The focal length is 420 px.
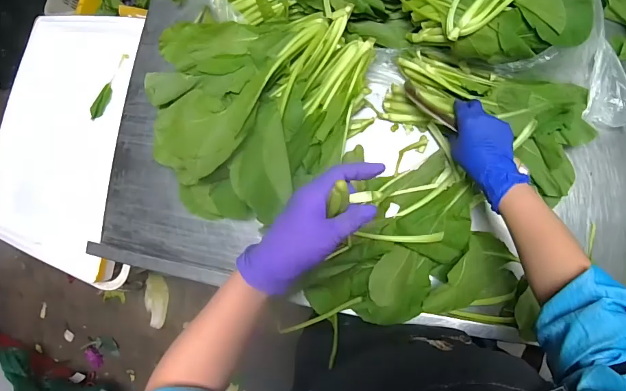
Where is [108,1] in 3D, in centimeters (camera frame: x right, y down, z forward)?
(-53.0, -53.7, 95.2)

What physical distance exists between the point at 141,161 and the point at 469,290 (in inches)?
20.76

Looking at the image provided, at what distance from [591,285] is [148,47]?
2.322ft

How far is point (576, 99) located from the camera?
1.675ft

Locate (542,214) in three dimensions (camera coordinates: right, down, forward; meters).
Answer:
(0.244, 0.015, 0.400)

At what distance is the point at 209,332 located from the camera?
0.350m

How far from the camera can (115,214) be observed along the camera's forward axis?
632 mm

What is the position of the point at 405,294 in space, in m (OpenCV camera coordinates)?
(0.120, 0.125, 0.525)

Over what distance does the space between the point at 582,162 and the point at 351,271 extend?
0.388m

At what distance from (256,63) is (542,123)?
1.302 ft

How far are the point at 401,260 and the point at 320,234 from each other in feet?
0.668

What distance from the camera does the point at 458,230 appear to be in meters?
0.522

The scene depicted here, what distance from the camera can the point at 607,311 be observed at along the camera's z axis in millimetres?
277

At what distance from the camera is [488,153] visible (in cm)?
45.7

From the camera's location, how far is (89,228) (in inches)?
31.90

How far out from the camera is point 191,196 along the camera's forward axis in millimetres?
592

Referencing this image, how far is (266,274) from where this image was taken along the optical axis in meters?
0.360
